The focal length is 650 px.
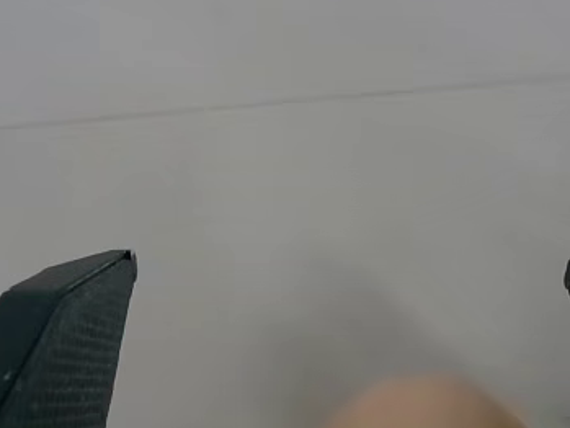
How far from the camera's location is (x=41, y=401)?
0.218 ft

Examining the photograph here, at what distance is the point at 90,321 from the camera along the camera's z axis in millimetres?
82

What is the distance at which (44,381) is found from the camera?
2.65 inches

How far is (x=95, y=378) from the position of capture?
3.25 inches

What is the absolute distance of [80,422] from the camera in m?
0.076
